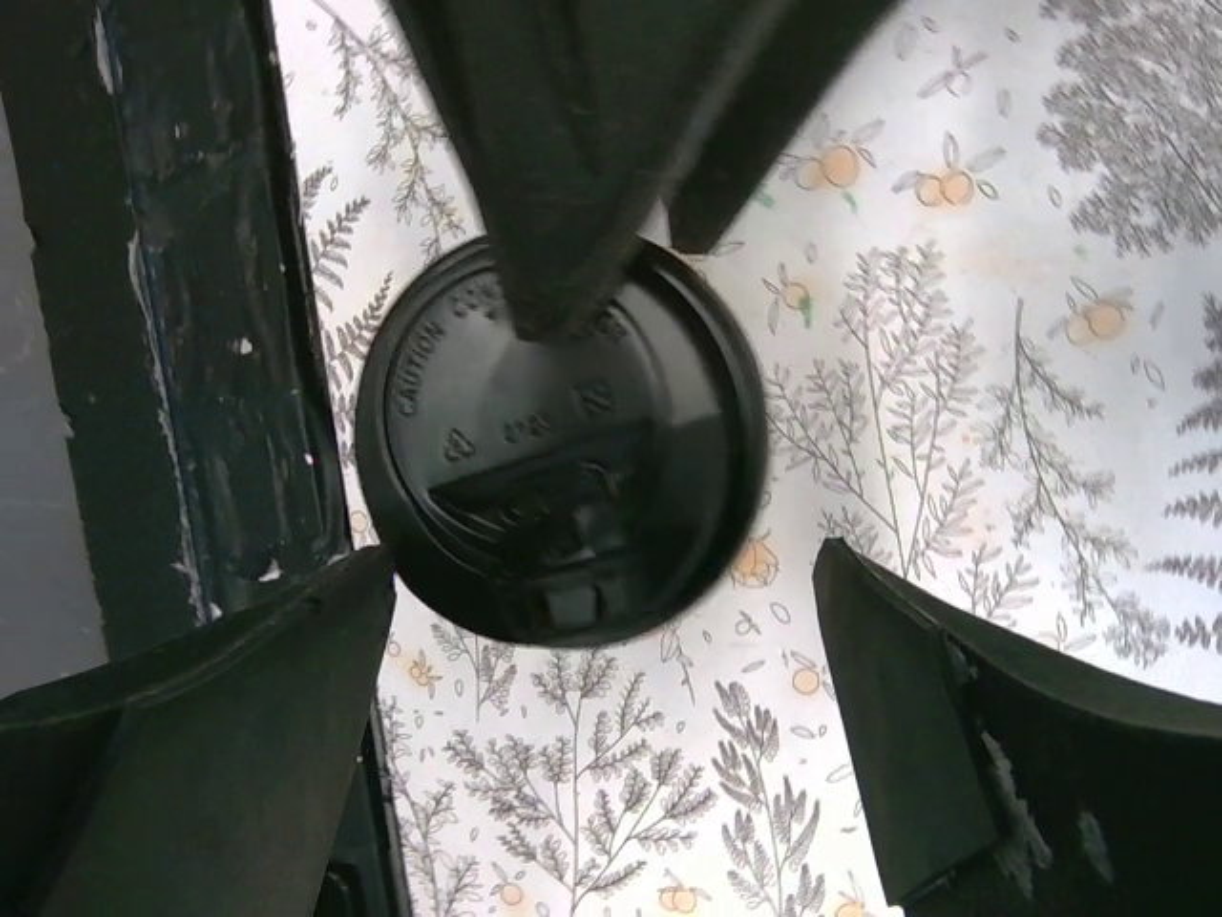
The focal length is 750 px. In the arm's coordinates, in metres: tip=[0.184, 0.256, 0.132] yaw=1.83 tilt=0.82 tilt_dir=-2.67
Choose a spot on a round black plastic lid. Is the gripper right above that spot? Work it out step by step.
Round black plastic lid: pixel (562, 488)
Where the gripper would land: (604, 563)
Gap right in the image: about -0.006 m
Gap up in the image: about 0.015 m
Image right, in the arm's axes = (cos(yaw), sin(yaw)) = (cos(1.83), sin(1.83)) = (-0.256, 0.967)
Image up, in the arm's axes = (-sin(yaw), cos(yaw)) = (-0.967, -0.256)
Move = gap right * image right + gap up * image up = -0.006 * (-0.256, 0.967) + 0.015 * (-0.967, -0.256) = (-0.013, -0.010) m
Target = tip + move = (0.184, 0.256) + (-0.013, -0.010) = (0.171, 0.246) m
Distance to move = sqrt((-0.013)^2 + (-0.010)^2) = 0.016 m
Lined up (within 0.02 m)? 0.016 < 0.02, so yes
